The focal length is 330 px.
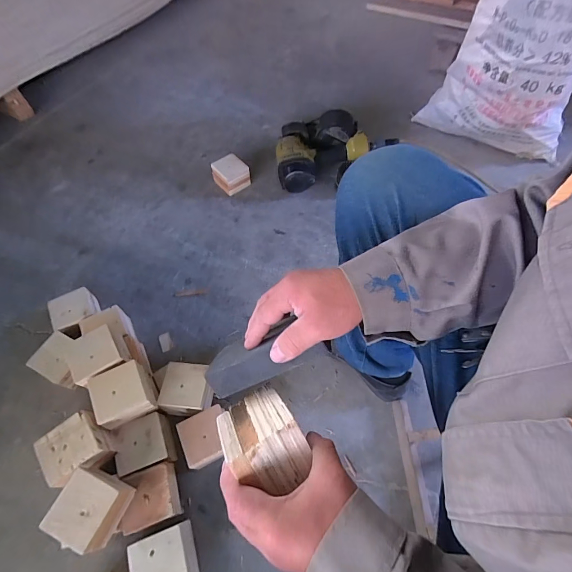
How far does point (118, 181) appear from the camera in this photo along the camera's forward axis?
1.15m

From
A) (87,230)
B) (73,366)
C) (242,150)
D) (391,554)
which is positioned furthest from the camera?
(242,150)

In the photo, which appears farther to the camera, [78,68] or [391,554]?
[78,68]

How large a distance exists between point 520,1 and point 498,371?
108.8 cm

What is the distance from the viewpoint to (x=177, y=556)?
0.57 meters

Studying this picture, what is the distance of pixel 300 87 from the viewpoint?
1424 mm

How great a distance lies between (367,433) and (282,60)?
1504 millimetres

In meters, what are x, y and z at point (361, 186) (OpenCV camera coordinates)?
(0.097, -0.128, 0.426)

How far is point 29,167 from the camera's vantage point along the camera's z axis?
1.23 metres

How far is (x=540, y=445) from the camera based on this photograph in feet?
0.66

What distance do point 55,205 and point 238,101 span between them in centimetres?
80.0

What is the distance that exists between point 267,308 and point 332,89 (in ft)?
4.67

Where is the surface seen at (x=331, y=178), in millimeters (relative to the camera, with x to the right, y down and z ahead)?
(149, -353, 1090)

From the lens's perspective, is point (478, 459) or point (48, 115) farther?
point (48, 115)

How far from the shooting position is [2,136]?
1272mm

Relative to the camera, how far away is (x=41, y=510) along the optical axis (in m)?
0.67

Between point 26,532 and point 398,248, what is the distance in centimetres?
87.8

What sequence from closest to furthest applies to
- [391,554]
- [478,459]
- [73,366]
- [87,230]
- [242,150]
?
[478,459] < [391,554] < [73,366] < [87,230] < [242,150]

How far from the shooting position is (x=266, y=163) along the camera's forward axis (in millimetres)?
1150

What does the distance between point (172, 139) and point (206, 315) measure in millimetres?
726

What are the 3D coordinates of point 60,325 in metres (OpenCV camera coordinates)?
(-0.528, 0.093, 0.777)

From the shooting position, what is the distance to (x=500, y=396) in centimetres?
22.8

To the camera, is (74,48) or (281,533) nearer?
(281,533)
